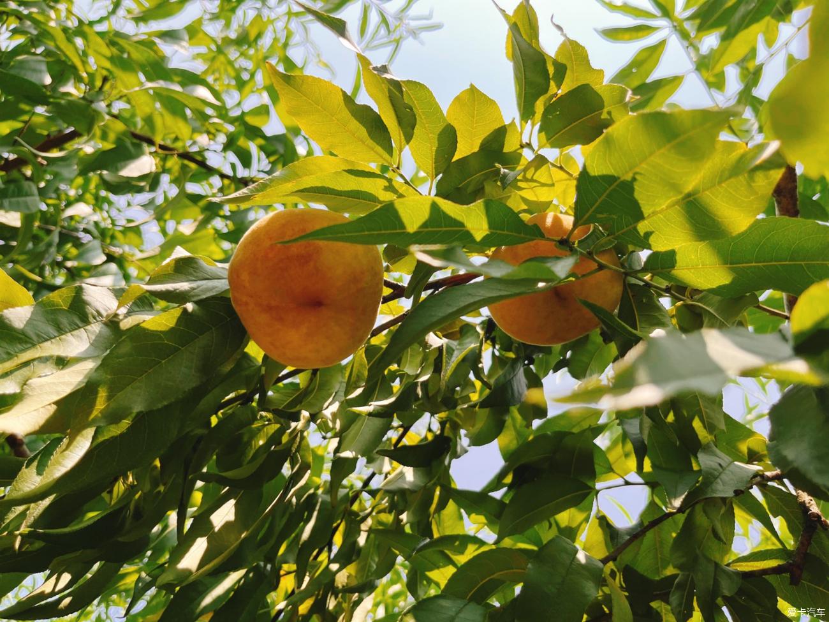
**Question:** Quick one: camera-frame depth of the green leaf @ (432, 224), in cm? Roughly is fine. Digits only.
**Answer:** 40

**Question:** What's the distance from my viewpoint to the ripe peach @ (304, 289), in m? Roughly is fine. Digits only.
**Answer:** 0.49

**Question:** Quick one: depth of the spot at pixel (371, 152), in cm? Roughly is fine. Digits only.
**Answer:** 52

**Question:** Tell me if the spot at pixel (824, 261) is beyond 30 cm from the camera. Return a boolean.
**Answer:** true

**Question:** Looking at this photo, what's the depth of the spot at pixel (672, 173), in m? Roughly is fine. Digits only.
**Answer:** 0.38

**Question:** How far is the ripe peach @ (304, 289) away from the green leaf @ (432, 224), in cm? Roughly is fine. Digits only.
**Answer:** 11

